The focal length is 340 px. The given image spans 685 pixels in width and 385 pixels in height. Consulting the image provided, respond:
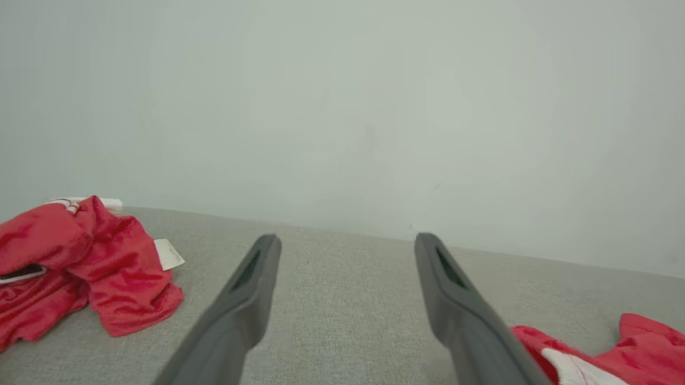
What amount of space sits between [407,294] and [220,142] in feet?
1.489

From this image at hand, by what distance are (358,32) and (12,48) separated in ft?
1.876

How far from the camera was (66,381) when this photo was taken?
0.630ft

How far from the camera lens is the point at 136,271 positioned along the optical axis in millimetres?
243

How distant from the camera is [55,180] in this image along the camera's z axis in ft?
2.027

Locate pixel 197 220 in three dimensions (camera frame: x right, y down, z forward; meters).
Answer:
(-0.175, 0.034, 0.409)

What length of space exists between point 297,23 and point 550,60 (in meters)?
0.470

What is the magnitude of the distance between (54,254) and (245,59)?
453mm

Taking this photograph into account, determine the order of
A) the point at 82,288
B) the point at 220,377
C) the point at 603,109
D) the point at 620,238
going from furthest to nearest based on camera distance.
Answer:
the point at 620,238
the point at 603,109
the point at 82,288
the point at 220,377

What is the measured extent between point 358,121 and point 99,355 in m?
0.523

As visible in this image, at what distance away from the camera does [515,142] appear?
0.693 m

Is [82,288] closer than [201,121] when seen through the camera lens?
Yes

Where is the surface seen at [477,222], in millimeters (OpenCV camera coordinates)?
(297, 66, 762)

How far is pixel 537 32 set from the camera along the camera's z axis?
0.616m

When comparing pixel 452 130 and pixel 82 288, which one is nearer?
pixel 82 288

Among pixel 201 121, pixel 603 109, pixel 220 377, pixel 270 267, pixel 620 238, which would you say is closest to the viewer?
pixel 220 377

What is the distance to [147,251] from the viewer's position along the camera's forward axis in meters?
0.248

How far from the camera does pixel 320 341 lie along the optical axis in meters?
0.253

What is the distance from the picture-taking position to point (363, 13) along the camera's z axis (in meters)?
0.571

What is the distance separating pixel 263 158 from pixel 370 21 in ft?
1.010

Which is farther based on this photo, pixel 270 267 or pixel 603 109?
pixel 603 109

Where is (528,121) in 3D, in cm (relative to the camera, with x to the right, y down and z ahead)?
(36.6, -14.0, 67.8)

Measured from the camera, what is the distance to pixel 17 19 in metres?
0.510
